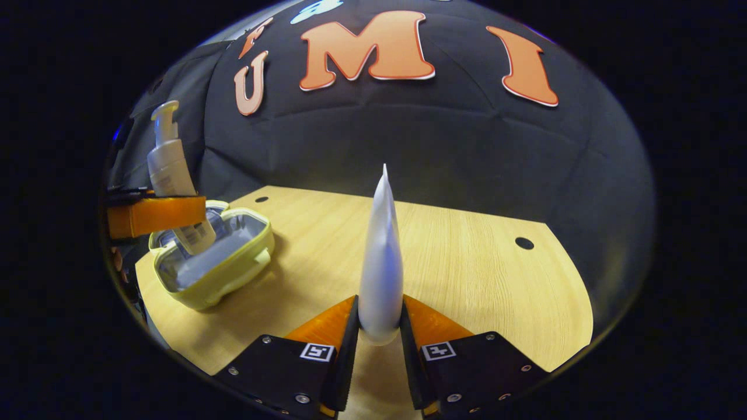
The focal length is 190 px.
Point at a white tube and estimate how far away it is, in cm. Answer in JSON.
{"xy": [380, 296], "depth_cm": 10.3}
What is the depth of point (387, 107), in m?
0.39
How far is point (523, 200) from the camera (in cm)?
41.5
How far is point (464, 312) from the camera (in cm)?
22.1
